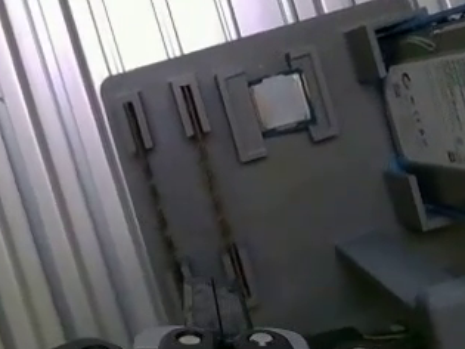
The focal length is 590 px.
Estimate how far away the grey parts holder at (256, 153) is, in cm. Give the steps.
Physical size ~ 16.7 cm
Edges: (142, 232), (392, 159)
Apparent size = sqrt((392 - 142)**2 + (232 - 159)**2) = 260 px
Distance from the camera = focal length * physical size / apparent size = 590 * 16.7 / 260 = 37.9 cm
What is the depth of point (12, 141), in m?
0.378
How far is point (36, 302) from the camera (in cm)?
37.7
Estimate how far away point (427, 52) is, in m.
0.297
